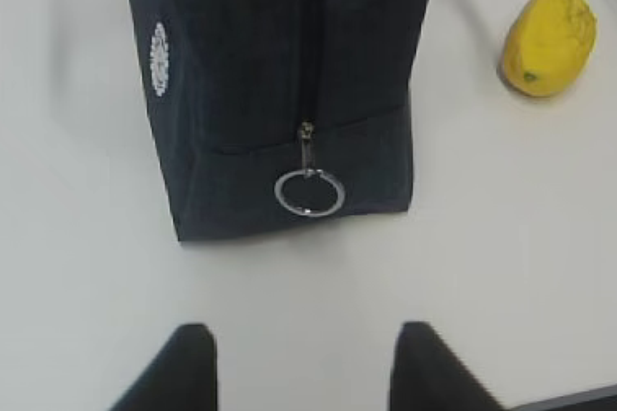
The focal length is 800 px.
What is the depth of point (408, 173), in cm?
42.7
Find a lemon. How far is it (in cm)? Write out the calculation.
Location: (552, 36)
Opposite edges: (514, 24), (587, 61)
Apparent size = sqrt((587 - 514)**2 + (61 - 24)**2) = 82 px
Physical size ~ 4.9 cm
Depth = focal length * physical size / apparent size = 800 * 4.9 / 82 = 47.8 cm
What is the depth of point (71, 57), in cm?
51.2
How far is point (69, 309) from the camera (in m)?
0.414
